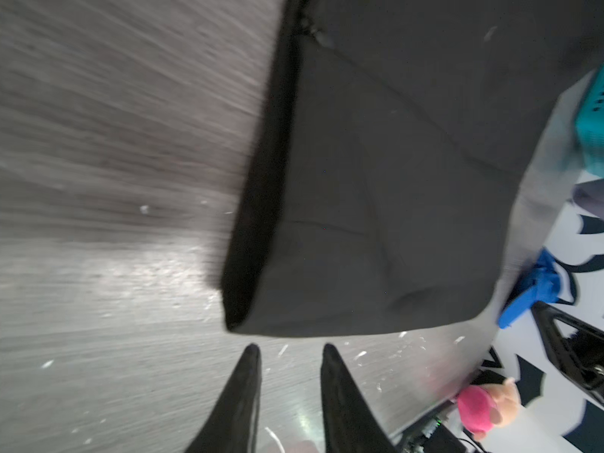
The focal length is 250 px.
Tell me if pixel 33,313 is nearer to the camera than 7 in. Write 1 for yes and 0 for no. 1
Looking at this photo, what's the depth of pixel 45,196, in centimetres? 8.1
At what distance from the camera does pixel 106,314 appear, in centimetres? 10.6
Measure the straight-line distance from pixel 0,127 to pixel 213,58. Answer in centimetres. 7.1
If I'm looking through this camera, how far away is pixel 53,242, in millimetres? 87
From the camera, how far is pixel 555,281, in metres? 0.603
